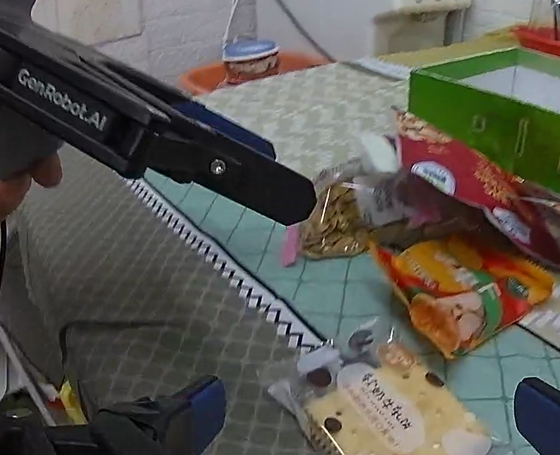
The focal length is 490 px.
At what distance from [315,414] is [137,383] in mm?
87

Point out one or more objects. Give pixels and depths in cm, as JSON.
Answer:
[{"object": "orange packet", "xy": [457, 291], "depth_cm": 22.2}, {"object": "biscuit packet", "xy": [391, 436], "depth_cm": 16.5}]

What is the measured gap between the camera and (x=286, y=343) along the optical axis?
23.3cm

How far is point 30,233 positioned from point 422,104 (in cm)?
32.9

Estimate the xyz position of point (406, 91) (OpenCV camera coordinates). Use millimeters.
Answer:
(146, -164, 558)

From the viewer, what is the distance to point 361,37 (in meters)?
0.862

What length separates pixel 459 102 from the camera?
14.09 inches

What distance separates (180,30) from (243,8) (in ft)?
0.558

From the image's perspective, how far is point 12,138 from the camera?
171 millimetres

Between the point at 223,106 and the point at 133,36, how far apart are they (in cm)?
66.3

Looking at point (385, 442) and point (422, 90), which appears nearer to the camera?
point (385, 442)

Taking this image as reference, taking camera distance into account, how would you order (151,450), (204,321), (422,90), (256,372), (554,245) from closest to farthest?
(151,450) → (256,372) → (204,321) → (554,245) → (422,90)

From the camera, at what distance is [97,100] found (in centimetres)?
12.5

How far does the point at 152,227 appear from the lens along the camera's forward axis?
13.15 inches

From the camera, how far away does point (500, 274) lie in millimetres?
243

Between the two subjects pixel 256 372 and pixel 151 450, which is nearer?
pixel 151 450

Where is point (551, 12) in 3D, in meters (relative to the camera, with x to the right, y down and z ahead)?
(0.409, -0.351, 0.637)

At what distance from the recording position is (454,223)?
26.6cm
